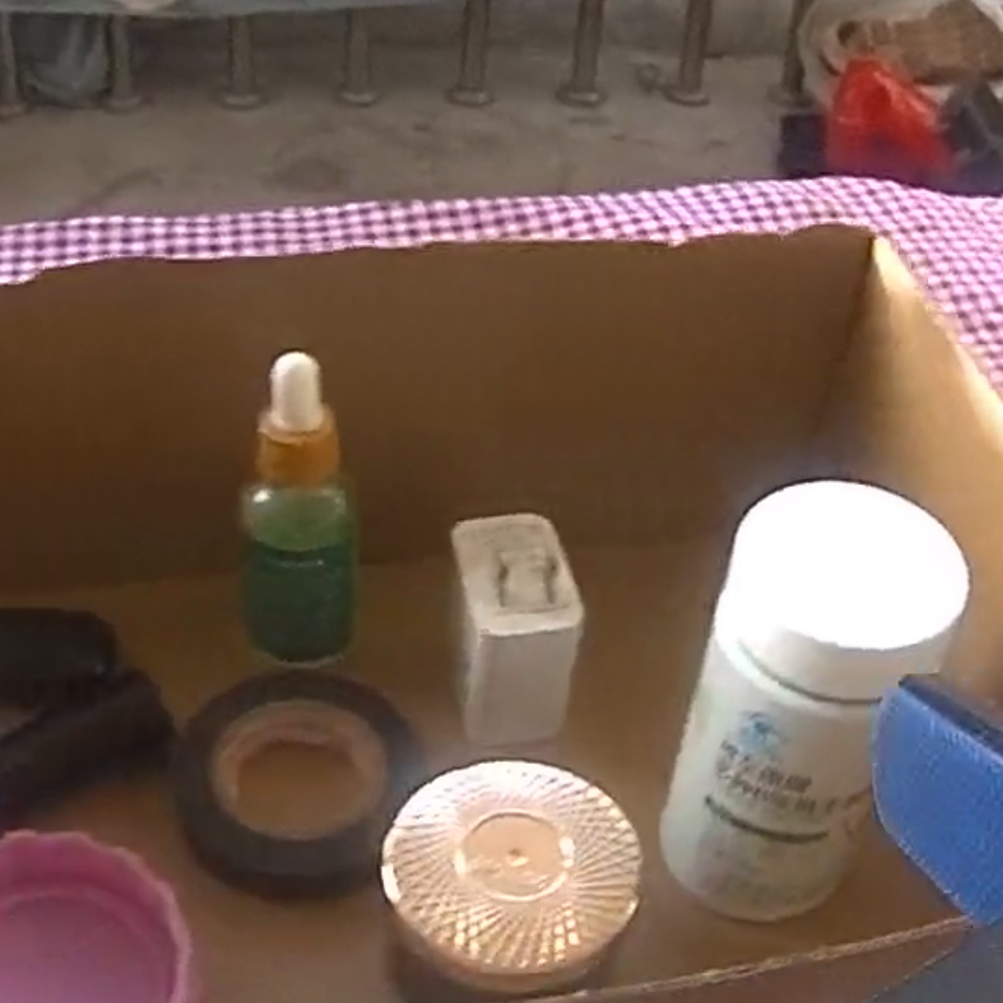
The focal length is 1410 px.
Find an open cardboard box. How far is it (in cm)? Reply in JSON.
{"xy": [985, 421], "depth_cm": 32.2}
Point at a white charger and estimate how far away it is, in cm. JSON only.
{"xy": [515, 629], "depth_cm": 33.8}
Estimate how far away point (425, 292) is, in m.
0.362
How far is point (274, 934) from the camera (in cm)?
31.2
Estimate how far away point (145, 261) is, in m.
0.345
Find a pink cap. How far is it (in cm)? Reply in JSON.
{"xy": [43, 932], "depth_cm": 30.1}
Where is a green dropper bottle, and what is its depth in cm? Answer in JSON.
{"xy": [298, 528], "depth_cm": 35.5}
